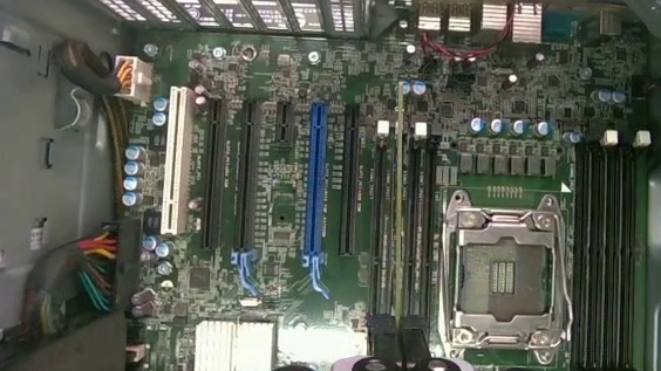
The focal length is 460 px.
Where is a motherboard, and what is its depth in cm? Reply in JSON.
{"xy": [321, 184], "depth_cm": 28.2}
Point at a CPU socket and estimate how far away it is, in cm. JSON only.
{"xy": [506, 299], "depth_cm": 28.1}
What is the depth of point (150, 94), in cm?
28.3
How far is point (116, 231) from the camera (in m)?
0.26
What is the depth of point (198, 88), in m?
0.27
